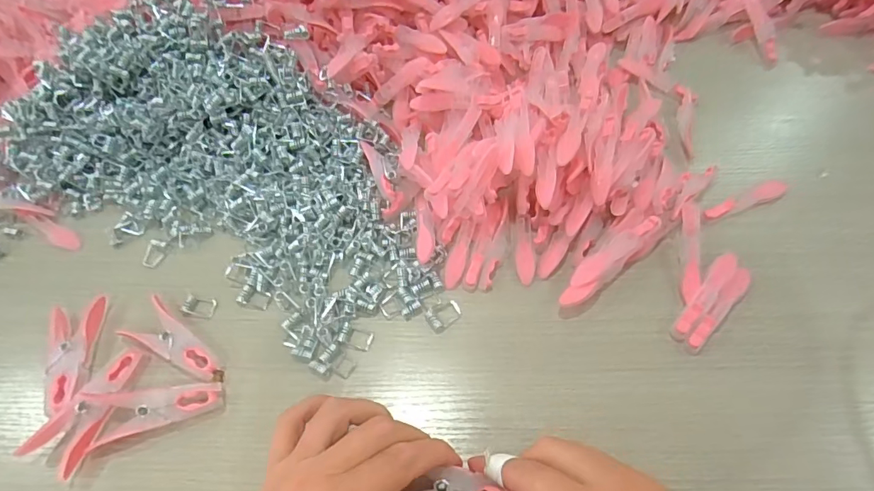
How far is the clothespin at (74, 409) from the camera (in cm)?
29.5
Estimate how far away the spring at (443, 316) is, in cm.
32.6
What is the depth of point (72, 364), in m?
0.309
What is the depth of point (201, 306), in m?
0.337
